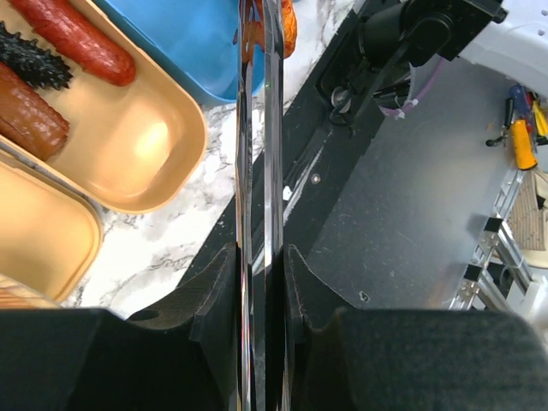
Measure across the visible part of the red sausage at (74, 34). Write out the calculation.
Real span ≈ 2.8 cm
Endpoints: (60, 52), (87, 20)
Apparent span = √((87 - 60)² + (52 - 20)²) = 42 px
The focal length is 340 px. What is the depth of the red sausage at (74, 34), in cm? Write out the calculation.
Distance from the camera = focal length · real span / apparent span = 340 · 2.8 / 42 = 22.7 cm
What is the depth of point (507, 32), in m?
0.289
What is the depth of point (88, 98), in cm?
24.7
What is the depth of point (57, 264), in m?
0.249
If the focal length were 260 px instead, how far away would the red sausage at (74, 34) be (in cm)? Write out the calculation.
Distance from the camera = focal length · real span / apparent span = 260 · 2.8 / 42 = 17.3 cm
